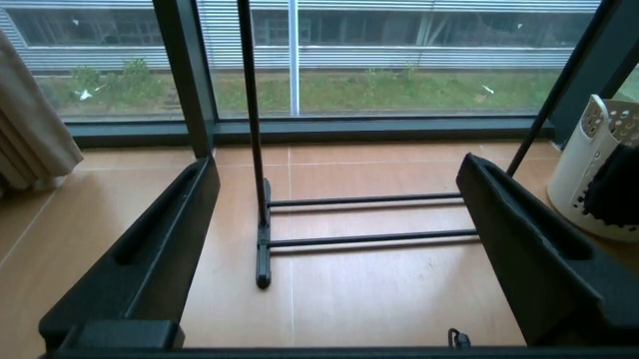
Give me the depth of point (318, 315). Measure in centimetres.
=> Its depth is about 48.1 centimetres.
Give me the range from the camera to point (151, 105). Measure in centimetres.
=> Point (151, 105) sits about 81.8 centimetres away.
From the camera, how far is point (509, 143) in centimetres?
=> 84.6 centimetres from the camera.
how far is it point (348, 55) to point (403, 40)
Measure in centimetres.
=> ~14.6 centimetres
Where along the depth axis is point (403, 40), counting from the camera in centimetres?
=> Maybe 83.3 centimetres.
